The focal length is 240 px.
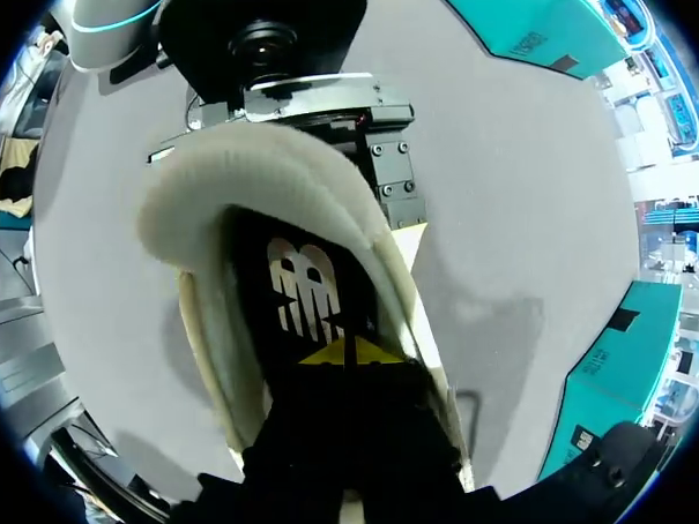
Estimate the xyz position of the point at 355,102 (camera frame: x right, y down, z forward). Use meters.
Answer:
(0.002, -0.070, 0.091)

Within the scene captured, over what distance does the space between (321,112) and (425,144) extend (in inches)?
3.72

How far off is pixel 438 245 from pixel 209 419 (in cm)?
22.9

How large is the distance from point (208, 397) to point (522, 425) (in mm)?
337

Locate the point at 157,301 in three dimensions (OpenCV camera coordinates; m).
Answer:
(-0.141, 0.032, 0.139)

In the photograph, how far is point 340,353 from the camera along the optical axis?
3.87 inches

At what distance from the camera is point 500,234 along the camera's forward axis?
167mm

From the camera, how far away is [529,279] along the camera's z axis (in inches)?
6.83

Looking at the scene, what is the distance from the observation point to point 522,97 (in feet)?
0.538

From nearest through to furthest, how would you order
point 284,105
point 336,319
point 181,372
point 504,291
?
point 284,105, point 336,319, point 181,372, point 504,291

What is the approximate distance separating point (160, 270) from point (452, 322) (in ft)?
0.710

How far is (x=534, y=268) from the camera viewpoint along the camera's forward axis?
0.174m

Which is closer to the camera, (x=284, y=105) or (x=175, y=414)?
(x=284, y=105)

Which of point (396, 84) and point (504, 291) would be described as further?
point (504, 291)

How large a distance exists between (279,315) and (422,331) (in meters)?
0.067

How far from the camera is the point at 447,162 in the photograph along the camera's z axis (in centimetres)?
15.8

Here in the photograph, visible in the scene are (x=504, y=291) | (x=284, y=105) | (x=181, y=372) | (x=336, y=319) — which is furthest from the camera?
(x=504, y=291)

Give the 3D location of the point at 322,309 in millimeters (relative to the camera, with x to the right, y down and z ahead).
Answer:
(-12, 22, 113)

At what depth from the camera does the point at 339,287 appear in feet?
0.366

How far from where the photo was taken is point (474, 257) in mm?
165

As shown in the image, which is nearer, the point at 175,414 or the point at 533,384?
the point at 175,414

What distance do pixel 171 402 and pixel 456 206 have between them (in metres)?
0.282

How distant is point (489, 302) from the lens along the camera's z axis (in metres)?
0.169
